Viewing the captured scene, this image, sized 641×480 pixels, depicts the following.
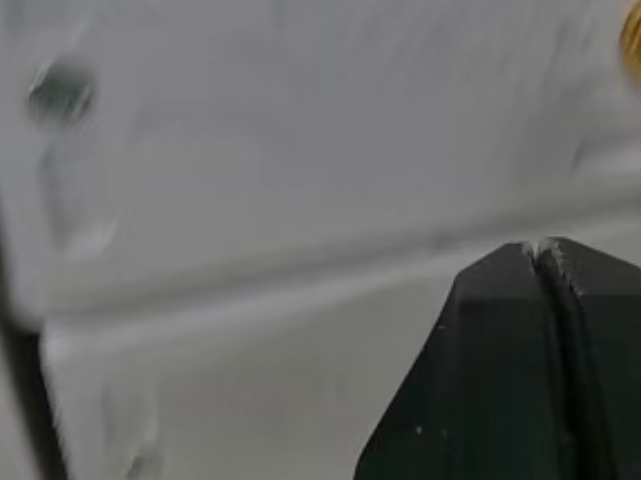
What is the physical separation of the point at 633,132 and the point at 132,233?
6.3 centimetres

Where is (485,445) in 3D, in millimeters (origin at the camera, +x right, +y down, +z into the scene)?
(12, 15, 63)

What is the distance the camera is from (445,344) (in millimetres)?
75

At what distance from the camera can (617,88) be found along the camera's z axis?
0.346 feet

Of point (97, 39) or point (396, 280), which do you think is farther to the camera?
point (396, 280)

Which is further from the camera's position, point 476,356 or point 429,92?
point 429,92

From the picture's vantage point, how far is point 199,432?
0.393 ft

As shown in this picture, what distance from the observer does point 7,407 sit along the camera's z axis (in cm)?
10.9

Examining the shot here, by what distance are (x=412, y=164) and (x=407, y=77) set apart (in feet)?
0.037

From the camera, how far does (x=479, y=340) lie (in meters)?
0.073

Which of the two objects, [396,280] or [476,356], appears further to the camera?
[396,280]

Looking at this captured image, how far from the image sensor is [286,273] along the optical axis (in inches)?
4.26

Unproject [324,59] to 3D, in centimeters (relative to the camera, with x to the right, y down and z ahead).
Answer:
(0.1, -1.9, 9.2)

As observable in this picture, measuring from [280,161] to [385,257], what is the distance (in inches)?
0.84

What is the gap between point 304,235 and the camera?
0.344 ft

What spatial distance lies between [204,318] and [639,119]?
0.060m

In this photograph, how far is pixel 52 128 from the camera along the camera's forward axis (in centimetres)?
8.8

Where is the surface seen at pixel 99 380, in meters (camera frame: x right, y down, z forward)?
(-0.026, 0.016, 0.109)

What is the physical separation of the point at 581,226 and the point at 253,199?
0.155ft

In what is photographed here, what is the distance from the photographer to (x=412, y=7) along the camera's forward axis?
92 millimetres
